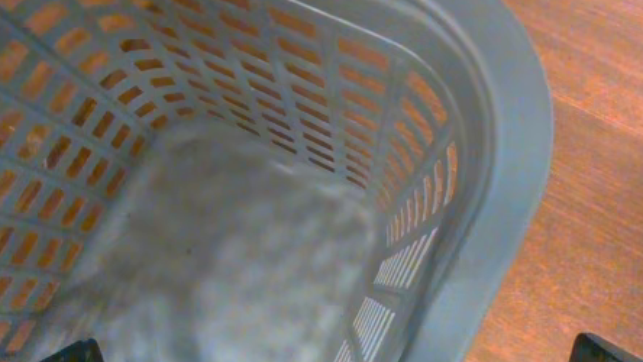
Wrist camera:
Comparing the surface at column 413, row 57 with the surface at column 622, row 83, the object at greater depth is the surface at column 622, row 83.
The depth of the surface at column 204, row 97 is 39.4 centimeters.
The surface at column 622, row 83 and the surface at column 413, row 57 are 36.1 centimeters apart.
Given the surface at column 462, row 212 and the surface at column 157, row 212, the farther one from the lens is the surface at column 157, row 212.
